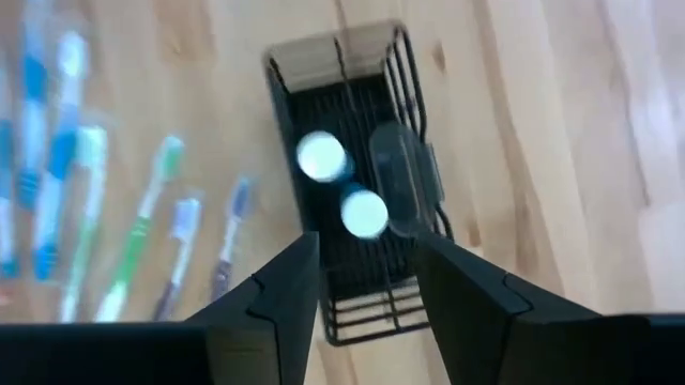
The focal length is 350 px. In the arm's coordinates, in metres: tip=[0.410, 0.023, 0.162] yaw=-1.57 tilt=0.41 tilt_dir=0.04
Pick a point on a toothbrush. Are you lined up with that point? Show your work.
Toothbrush: pixel (167, 159)
Going straight down, the gripper lands at: (366, 237)
Error right in the picture: about -0.146 m
Error up in the picture: about 0.048 m
Picture right, in the arm's axes = (cos(yaw), sin(yaw)) = (cos(-1.57), sin(-1.57)) = (0.001, -1.000)
Picture up, in the arm's axes = (-sin(yaw), cos(yaw)) = (1.000, 0.001)
Move = error right * picture right + error up * picture up = -0.146 * (0.001, -1.000) + 0.048 * (1.000, 0.001) = (0.048, 0.146) m
Target = tip + move = (0.410, 0.023) + (0.048, 0.146) = (0.458, 0.169) m
Distance to move = sqrt(0.048^2 + 0.146^2) = 0.154 m
Lined up (within 0.02 m)? 0.154 >= 0.02, so no
